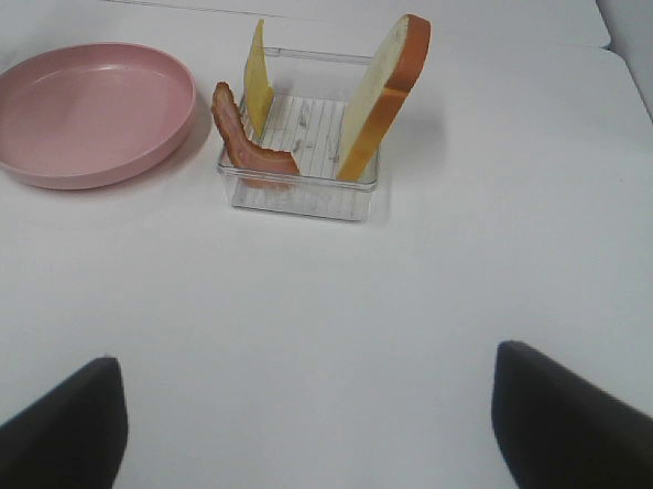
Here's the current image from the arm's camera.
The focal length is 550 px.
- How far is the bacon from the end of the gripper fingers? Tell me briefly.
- Close to 364 mm.
